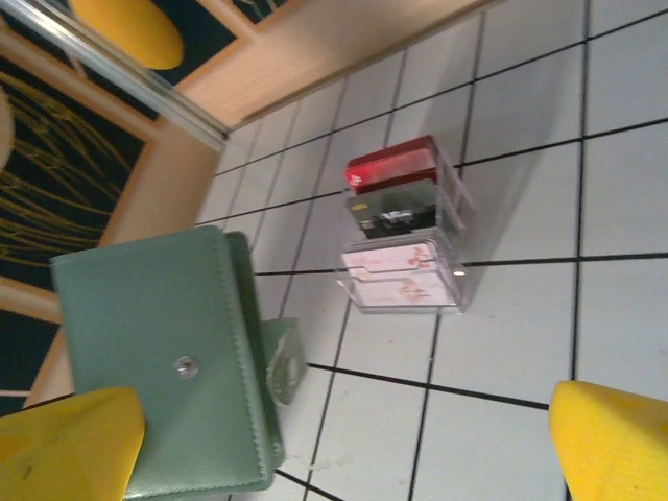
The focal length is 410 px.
Right or left: which way to slide the gripper toward the sage-green snap-strap card holder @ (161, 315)?

left

To grab the dark VIP card, do I steer left or right?

right

gripper pushed 10 cm where it points... still short of the sage-green snap-strap card holder?

no

how far is the dark VIP card in front of gripper along the direction its pointing
Measure in centimeters.

approximately 25.2 cm

